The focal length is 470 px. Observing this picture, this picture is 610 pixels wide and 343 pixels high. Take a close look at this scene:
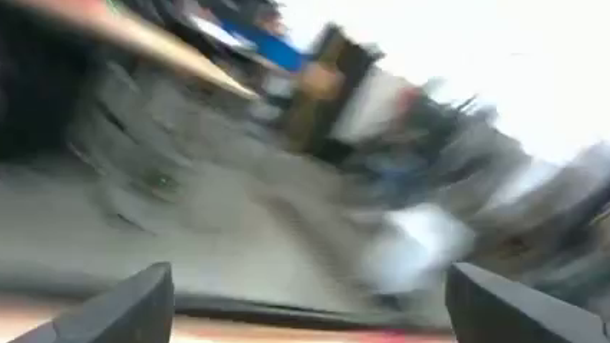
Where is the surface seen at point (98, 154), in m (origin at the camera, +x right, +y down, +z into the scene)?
(-1.219, -0.102, 2.658)

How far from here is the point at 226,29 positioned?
10.440 ft

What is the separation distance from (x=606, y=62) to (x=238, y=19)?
2.619 meters

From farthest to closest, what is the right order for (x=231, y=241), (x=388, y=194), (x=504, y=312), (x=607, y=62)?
(x=388, y=194), (x=607, y=62), (x=231, y=241), (x=504, y=312)

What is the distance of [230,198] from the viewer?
11.185 ft

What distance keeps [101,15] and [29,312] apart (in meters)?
1.878

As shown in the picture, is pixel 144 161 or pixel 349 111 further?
pixel 349 111

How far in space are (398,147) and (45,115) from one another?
3240mm

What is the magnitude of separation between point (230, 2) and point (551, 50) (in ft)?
8.000

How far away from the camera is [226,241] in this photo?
8.875ft

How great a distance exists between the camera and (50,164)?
7.790ft

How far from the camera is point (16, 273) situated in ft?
1.043

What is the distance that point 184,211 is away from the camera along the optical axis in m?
2.758

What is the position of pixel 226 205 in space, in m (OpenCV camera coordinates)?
(-0.563, 0.245, 3.248)

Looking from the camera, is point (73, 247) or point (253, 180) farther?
point (253, 180)

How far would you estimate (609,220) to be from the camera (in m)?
1.111

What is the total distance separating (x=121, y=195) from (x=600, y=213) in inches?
85.97

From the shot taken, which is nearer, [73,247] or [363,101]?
[73,247]

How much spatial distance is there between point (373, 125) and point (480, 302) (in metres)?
4.610

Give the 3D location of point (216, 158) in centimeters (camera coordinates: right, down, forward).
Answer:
(-81.0, -11.3, 416.5)

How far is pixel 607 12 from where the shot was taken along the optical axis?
136.27 inches

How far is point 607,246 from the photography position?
1123 mm

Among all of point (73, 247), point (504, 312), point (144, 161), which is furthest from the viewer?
point (144, 161)
